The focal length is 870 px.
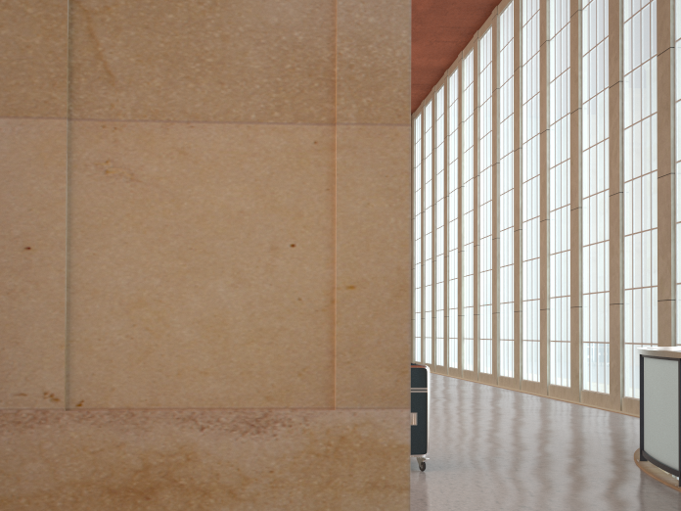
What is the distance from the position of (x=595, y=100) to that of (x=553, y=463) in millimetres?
19794

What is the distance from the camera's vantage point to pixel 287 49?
6.42m

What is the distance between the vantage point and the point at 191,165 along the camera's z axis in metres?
6.27

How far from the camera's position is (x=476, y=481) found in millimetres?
11644

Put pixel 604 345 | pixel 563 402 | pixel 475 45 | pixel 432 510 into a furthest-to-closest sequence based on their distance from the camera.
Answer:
pixel 475 45
pixel 604 345
pixel 563 402
pixel 432 510

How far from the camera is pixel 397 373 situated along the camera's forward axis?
20.6ft

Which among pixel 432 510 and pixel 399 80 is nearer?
pixel 399 80

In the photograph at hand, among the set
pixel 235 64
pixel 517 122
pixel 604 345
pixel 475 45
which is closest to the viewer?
pixel 235 64

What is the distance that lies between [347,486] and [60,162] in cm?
309

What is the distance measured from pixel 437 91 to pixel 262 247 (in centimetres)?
4960

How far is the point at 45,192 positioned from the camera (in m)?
6.10

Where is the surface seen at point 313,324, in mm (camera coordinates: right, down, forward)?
(-196, 502, 6266)

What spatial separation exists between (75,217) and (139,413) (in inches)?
57.8

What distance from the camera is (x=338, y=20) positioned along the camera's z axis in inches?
254

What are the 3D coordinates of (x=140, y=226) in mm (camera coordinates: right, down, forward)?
(-1437, -207, 6187)

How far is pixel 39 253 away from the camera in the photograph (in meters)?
6.06

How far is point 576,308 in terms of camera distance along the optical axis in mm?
31027

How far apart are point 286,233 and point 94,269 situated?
1.40 meters

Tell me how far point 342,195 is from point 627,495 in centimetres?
656

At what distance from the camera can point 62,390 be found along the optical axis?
236 inches

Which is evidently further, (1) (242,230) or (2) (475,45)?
(2) (475,45)

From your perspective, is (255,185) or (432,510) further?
(432,510)

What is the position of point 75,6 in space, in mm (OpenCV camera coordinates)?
(-1901, -1782, 6273)
